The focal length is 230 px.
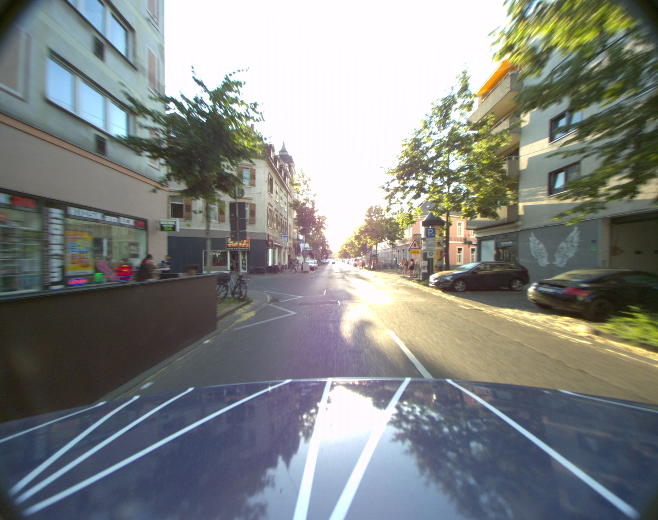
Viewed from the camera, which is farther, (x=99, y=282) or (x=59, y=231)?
(x=99, y=282)

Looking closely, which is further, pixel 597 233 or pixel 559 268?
pixel 559 268

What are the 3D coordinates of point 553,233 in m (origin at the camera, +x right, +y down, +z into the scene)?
(12.37, -1.63, 12.79)

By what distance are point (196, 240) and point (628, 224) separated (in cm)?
2773

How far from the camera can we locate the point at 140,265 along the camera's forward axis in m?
7.92

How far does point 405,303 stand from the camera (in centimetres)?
911

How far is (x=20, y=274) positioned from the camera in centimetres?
520

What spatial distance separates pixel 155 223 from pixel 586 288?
14.2 m

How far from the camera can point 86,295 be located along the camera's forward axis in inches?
258

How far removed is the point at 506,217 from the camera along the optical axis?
15294mm

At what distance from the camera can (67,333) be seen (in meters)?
2.31

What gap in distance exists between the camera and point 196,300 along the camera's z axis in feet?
14.6

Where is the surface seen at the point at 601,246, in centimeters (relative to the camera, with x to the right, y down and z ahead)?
(1234, -74, 1054)

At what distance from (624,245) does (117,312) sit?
18.2m

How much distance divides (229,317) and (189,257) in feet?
59.0

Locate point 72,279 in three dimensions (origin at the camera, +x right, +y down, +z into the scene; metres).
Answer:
(-6.99, 0.46, 6.27)

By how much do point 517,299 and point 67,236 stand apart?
1570 centimetres

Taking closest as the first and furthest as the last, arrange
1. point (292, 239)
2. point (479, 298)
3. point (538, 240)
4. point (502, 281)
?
point (479, 298) < point (502, 281) < point (538, 240) < point (292, 239)

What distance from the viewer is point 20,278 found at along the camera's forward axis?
5446mm

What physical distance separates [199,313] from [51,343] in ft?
7.74

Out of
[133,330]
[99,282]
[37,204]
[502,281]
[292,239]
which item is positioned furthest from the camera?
[292,239]

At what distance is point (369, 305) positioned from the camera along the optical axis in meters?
8.45
